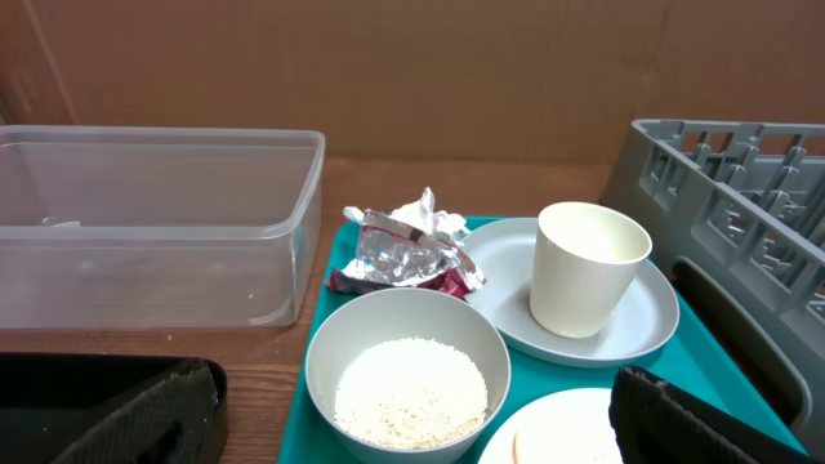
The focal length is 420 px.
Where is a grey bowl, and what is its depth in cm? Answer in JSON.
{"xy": [396, 313], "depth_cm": 30.3}
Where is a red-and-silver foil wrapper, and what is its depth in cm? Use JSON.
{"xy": [405, 258], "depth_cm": 34.3}
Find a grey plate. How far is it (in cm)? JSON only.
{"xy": [499, 244], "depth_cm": 42.4}
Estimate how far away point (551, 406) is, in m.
0.255
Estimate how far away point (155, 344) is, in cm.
31.1
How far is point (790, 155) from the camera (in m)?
0.505
